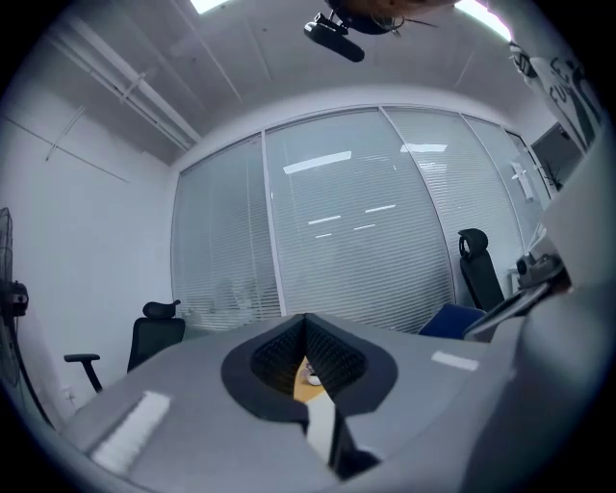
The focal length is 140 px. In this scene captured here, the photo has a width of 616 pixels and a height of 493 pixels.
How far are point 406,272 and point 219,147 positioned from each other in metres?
1.909

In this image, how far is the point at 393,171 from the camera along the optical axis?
877 millimetres

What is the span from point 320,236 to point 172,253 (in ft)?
4.571

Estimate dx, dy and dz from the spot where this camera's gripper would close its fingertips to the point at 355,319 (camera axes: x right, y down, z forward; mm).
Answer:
(281, 376, 670)

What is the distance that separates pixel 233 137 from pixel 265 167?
66.1 cm

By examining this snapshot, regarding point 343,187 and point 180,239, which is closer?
point 343,187

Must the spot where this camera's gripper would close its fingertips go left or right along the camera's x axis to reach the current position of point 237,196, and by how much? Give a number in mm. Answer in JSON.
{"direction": "left", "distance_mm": 555}

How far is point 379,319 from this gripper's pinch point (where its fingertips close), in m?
0.862

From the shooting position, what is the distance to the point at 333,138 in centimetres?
99.6

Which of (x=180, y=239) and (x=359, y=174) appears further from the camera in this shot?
(x=180, y=239)

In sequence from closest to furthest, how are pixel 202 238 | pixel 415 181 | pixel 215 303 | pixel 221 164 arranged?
pixel 415 181
pixel 215 303
pixel 202 238
pixel 221 164

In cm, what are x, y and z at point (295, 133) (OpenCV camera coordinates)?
(-9.9, -97.7, 106.7)

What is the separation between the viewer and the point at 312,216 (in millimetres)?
925

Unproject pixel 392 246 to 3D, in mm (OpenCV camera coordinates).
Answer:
(522, -2, 811)

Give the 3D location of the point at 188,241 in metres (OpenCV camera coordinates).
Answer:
(-1.050, -0.046, 1.082)

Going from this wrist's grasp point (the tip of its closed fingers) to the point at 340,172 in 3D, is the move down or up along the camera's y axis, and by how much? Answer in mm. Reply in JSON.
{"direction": "up", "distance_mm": 570}

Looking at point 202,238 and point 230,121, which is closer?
point 202,238

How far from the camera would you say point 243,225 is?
1000 mm

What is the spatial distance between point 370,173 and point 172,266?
1.850 meters

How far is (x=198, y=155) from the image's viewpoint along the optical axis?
1.236 metres

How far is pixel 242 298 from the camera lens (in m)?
0.920

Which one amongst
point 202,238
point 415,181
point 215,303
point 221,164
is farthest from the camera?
point 221,164

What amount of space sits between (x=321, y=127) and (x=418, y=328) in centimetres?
166.0

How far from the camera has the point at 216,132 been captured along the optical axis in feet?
4.121

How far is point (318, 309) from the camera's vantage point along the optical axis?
32.58 inches

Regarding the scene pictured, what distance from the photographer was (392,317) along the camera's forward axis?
74.4 cm

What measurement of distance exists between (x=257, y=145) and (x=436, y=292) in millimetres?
1775
